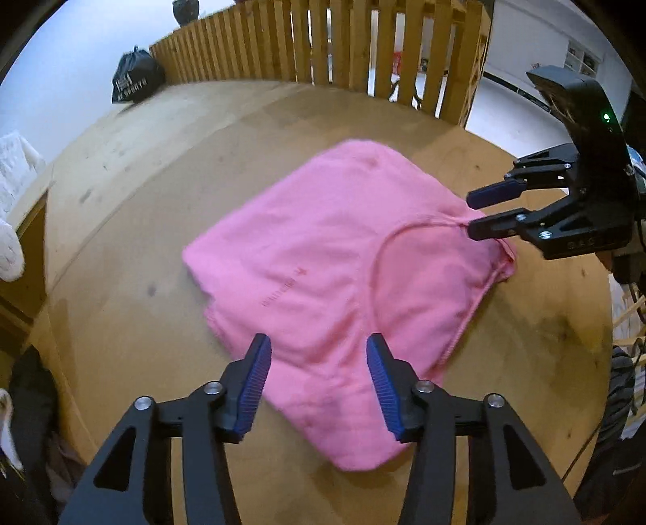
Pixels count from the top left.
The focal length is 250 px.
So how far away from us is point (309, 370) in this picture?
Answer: I'd say 14.7 cm.
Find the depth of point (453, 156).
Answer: It's about 28.7 cm away.
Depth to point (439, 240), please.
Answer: About 18.6 cm from the camera.
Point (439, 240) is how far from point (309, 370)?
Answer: Around 14.2 cm, point to point.
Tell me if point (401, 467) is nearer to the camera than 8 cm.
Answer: no
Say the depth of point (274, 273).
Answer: 17.7 cm, roughly.
